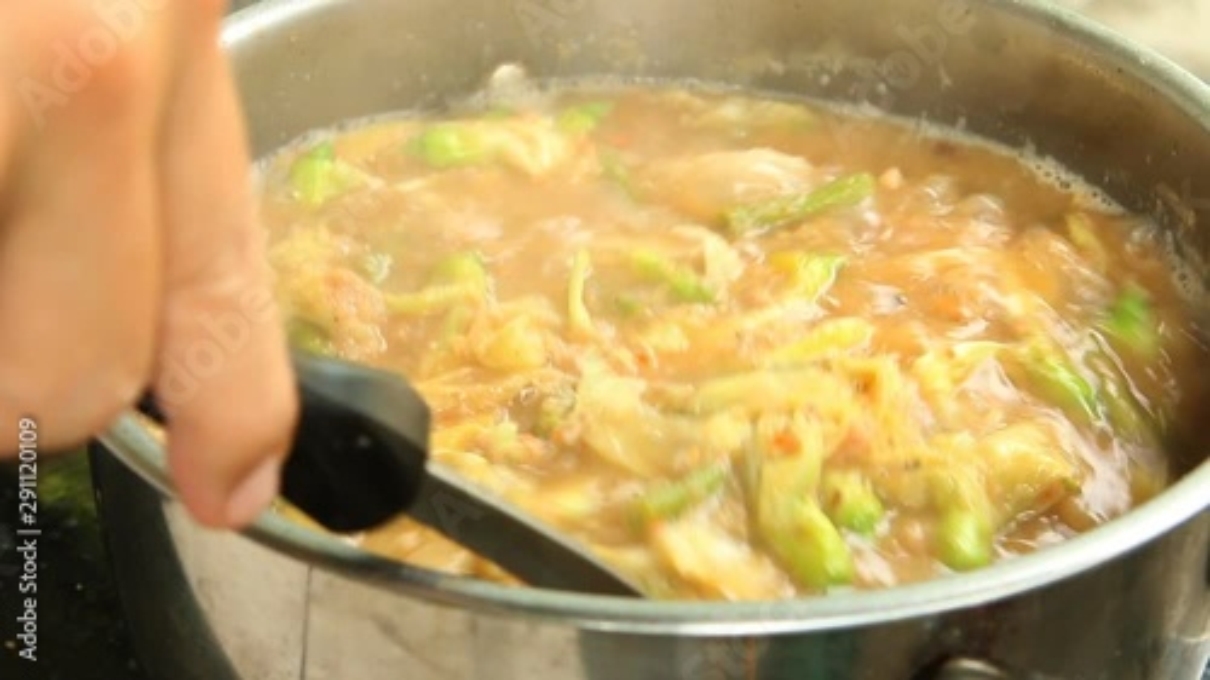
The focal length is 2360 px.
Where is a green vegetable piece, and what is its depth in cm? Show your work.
Location: (794, 502)
Edge pixels: (770, 417), (821, 586)
Apparent span = √((821 − 770)² + (586 − 417)²) = 177 px
Physical span ≈ 3.7 cm
Distance = focal length × physical span / apparent span = 2360 × 3.7 / 177 = 49.3 cm
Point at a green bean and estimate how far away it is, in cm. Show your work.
Location: (799, 204)
Edge pixels: (727, 226), (874, 182)
Apparent span = √((874 − 727)² + (226 − 182)²) = 153 px
Physical span ≈ 4.0 cm
Distance = focal length × physical span / apparent span = 2360 × 4.0 / 153 = 61.7 cm
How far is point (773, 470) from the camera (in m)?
0.50
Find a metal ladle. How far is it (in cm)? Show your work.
Location: (398, 477)
Edge pixels: (146, 400), (640, 594)
Apparent span = √((640 − 146)² + (594 − 400)²) = 531 px
Physical span ≈ 8.8 cm
Distance = focal length × physical span / apparent span = 2360 × 8.8 / 531 = 39.1 cm
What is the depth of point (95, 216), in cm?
31.7
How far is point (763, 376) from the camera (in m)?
0.53
